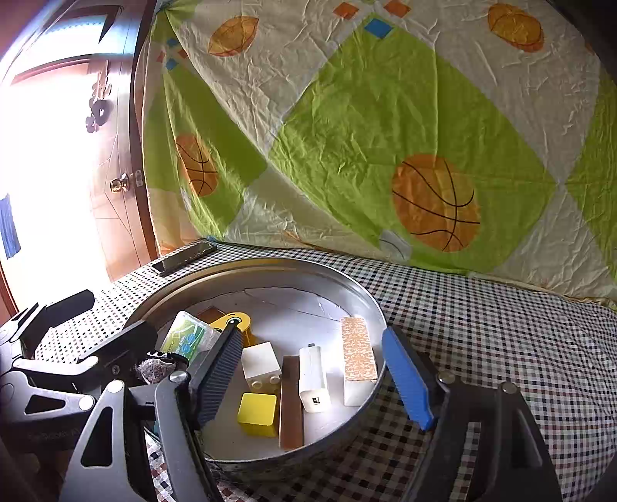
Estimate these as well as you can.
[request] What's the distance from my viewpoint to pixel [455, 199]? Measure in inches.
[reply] 12
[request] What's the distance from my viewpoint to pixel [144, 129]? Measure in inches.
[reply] 18
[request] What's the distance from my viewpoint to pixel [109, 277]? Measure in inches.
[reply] 41
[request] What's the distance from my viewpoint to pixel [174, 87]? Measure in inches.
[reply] 16
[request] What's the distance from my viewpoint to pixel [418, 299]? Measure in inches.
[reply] 13
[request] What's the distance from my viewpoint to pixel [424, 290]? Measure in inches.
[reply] 14
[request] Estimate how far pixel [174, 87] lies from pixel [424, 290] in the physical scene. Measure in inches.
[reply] 29
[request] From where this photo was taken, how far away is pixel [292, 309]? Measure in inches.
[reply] 12
